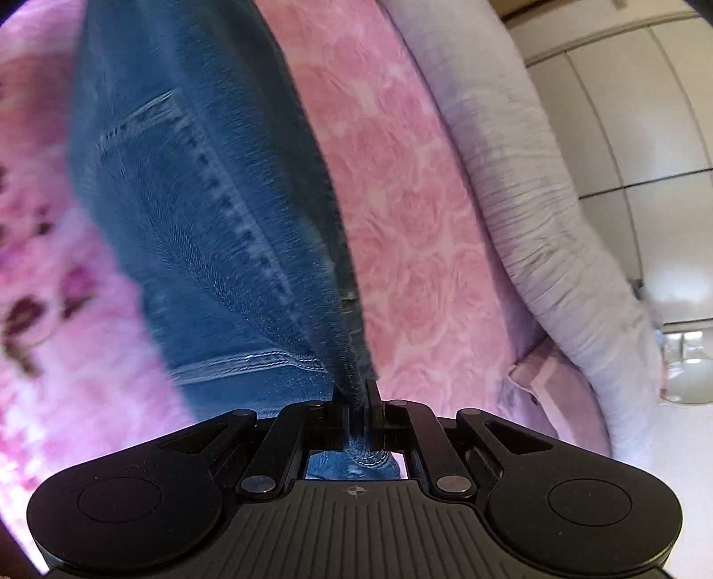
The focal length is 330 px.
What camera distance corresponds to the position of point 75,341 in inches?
7.21

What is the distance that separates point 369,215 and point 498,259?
0.327m

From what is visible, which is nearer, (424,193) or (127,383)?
(127,383)

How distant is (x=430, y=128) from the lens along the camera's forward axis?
0.506 metres

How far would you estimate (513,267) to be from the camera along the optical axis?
55.8 cm

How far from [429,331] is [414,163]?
10.02 inches

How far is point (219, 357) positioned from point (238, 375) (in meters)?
0.021

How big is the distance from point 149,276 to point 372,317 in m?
0.245

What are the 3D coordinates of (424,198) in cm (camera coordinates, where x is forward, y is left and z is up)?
(47.0, -11.0, 16.1)

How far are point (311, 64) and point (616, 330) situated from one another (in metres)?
0.695

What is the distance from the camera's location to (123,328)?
0.211 meters

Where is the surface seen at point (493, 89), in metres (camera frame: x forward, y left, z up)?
(0.487, -0.270, 0.413)

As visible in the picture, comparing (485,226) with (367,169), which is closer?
(367,169)

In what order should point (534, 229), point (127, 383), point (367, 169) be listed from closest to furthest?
point (127, 383) → point (367, 169) → point (534, 229)

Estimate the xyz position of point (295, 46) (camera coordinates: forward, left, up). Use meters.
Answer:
(0.355, 0.079, 0.367)

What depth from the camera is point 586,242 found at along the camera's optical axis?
65.5 centimetres

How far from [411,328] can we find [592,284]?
0.425 m

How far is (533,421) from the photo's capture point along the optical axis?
1.783 ft

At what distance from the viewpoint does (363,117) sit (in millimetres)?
416

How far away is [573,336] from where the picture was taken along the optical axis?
1.690ft

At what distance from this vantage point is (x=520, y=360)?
0.607 meters

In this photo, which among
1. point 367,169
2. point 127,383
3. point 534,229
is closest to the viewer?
point 127,383

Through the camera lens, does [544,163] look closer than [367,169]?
No
